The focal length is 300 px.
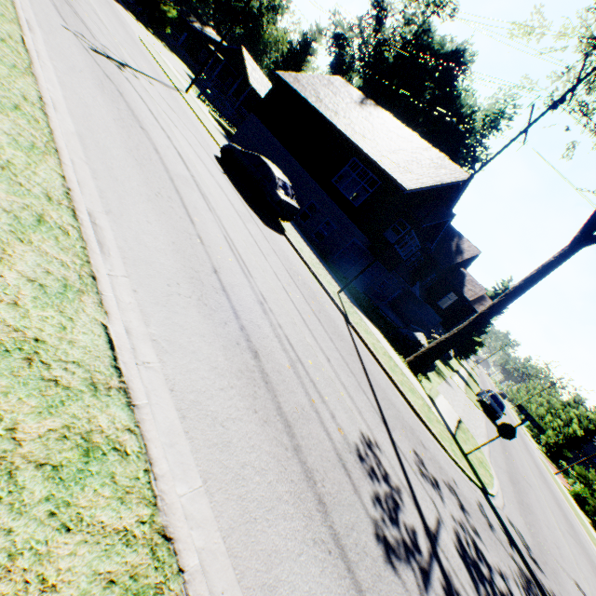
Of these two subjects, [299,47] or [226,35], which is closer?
[226,35]

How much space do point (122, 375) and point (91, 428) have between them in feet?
1.88

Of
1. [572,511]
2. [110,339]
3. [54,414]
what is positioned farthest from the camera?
[572,511]

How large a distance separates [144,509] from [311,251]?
44.6 ft

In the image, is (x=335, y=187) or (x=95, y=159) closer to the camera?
(x=95, y=159)

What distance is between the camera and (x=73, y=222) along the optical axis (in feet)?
12.2

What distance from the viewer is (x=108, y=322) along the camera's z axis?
3.10 metres

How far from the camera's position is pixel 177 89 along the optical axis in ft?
64.1

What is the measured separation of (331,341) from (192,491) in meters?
5.96

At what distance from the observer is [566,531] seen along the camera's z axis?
1556 centimetres

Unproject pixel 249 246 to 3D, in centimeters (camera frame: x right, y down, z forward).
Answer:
(-141, -149, 858)

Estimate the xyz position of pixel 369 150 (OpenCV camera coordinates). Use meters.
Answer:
(4.61, -9.54, 19.27)

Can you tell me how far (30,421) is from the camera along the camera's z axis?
2064 mm

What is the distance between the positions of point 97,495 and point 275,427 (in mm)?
2330

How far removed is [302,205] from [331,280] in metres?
9.47

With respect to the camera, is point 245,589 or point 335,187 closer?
point 245,589

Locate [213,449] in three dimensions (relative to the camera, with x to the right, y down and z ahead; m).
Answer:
(-0.89, 1.60, 3.14)

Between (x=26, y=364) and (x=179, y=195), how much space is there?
588 centimetres

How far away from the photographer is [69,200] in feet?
12.9

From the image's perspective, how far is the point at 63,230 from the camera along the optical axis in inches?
138

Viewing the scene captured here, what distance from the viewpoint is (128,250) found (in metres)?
4.34

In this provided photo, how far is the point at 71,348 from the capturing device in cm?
262

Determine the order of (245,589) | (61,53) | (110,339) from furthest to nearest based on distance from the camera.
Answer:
(61,53) > (110,339) > (245,589)
